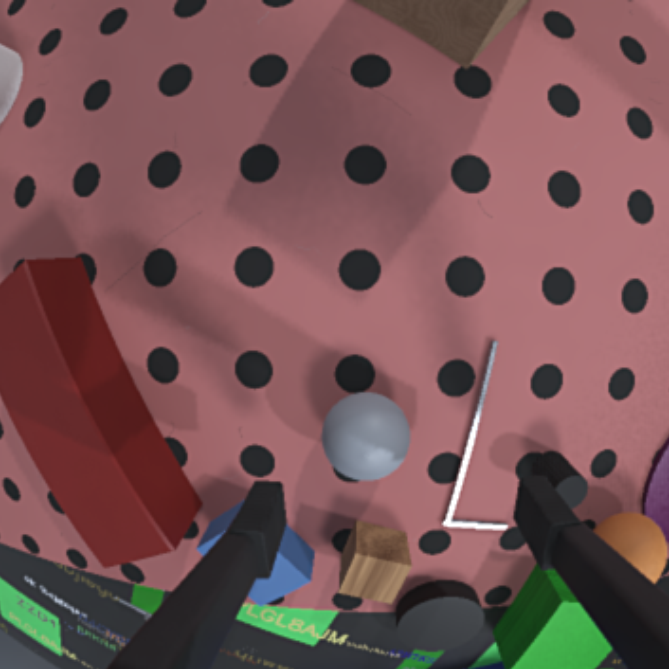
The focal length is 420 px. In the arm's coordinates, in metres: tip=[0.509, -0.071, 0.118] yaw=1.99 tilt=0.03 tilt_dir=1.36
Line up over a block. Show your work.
Block: at (374, 561)
Where the gripper would land: (393, 451)
Offset right in the picture ≈ -0.008 m
Offset up in the picture ≈ -0.038 m
Picture right, in the arm's axes = (cos(yaw), sin(yaw)) = (cos(1.99), sin(1.99)) = (-0.407, 0.913)
Picture up, in the arm's axes = (-sin(yaw), cos(yaw)) = (-0.913, -0.407)
Move = offset right × picture right + offset up × picture up = -0.008 × (-0.407, 0.913) + (-0.038) × (-0.913, -0.407) = (0.038, 0.008) m
Goal = tip + move = (0.509, -0.071) + (0.038, 0.008) = (0.547, -0.063) m
Length of the move = √(0.038² + 0.008²) = 0.039 m
Lined up before moving (within 0.02 m)? 0.039 ≥ 0.02, so no
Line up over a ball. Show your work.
Ball: at (366, 436)
Where the gripper would land: (393, 451)
Offset right in the picture ≈ -0.011 m
Offset up in the picture ≈ 0.019 m
Picture right, in the arm's axes = (cos(yaw), sin(yaw)) = (cos(1.99), sin(1.99)) = (-0.407, 0.913)
Picture up, in the arm's axes = (-sin(yaw), cos(yaw)) = (-0.913, -0.407)
Move = offset right × picture right + offset up × picture up = -0.011 × (-0.407, 0.913) + 0.019 × (-0.913, -0.407) = (-0.013, -0.018) m
Goal = tip + move = (0.509, -0.071) + (-0.013, -0.018) = (0.496, -0.089) m
Length of the move = √((-0.013)² + (-0.018)²) = 0.022 m
Lined up before moving (within 0.02 m)? 0.022 ≥ 0.02, so no
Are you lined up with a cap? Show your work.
Cap: at (561, 476)
Where the gripper would land: (393, 451)
Offset right in the picture ≈ 0.065 m
Offset up in the picture ≈ -0.005 m
Picture right, in the arm's axes = (cos(yaw), sin(yaw)) = (cos(1.99), sin(1.99)) = (-0.407, 0.913)
Picture up, in the arm's axes = (-sin(yaw), cos(yaw)) = (-0.913, -0.407)
Move = offset right × picture right + offset up × picture up = 0.065 × (-0.407, 0.913) + (-0.005) × (-0.913, -0.407) = (-0.022, 0.061) m
Goal = tip + move = (0.509, -0.071) + (-0.022, 0.061) = (0.487, -0.010) m
Length of the move = √((-0.022)² + 0.061²) = 0.065 m
Lined up (within 0.02 m)? 0.065 ≥ 0.02, so no
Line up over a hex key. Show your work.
Hex key: at (469, 448)
Where the gripper would land: (393, 451)
Offset right in the picture ≈ 0.030 m
Offset up in the picture ≈ 0.002 m
Picture right, in the arm's axes = (cos(yaw), sin(yaw)) = (cos(1.99), sin(1.99)) = (-0.407, 0.913)
Picture up, in the arm's axes = (-sin(yaw), cos(yaw)) = (-0.913, -0.407)
Move = offset right × picture right + offset up × picture up = 0.030 × (-0.407, 0.913) + 0.002 × (-0.913, -0.407) = (-0.014, 0.027) m
Goal = tip + move = (0.509, -0.071) + (-0.014, 0.027) = (0.495, -0.044) m
Length of the move = √((-0.014)² + 0.027²) = 0.030 m
Lined up before moving (within 0.02 m)? 0.030 ≥ 0.02, so no
